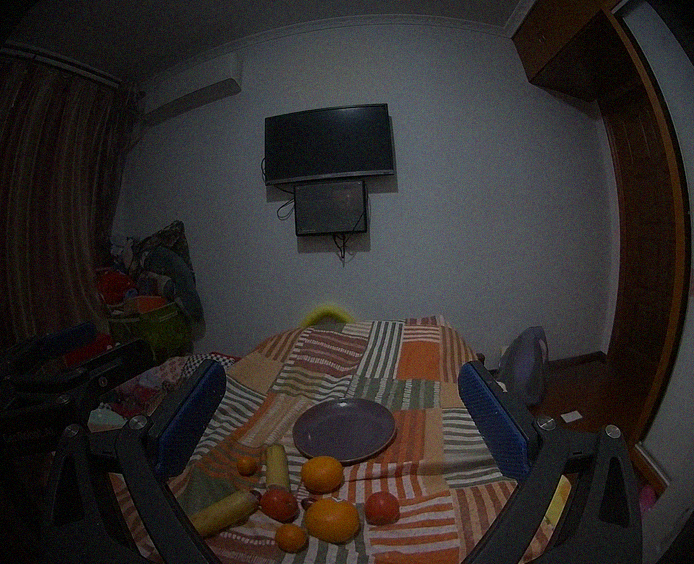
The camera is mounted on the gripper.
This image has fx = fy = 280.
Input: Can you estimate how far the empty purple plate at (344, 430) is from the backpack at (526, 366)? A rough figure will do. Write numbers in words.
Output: one hundred twenty-seven centimetres
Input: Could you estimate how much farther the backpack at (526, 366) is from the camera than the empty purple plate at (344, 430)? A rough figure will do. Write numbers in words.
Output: seventy-seven centimetres
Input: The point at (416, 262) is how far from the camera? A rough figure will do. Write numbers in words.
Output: one hundred fifty-one centimetres
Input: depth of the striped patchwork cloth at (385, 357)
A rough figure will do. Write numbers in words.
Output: seventy-four centimetres
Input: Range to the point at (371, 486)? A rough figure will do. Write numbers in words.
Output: thirty-two centimetres
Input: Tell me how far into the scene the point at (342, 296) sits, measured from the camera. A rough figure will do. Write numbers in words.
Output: one hundred fifty-nine centimetres
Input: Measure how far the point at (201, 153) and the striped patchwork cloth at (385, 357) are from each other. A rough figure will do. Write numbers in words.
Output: one hundred seventy-two centimetres
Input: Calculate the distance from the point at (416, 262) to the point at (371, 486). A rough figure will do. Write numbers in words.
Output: one hundred thirty centimetres
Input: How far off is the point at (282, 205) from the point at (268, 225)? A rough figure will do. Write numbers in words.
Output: fourteen centimetres
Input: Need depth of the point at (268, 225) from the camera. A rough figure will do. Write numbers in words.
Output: one hundred fifty-seven centimetres
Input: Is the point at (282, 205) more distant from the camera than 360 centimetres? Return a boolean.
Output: false
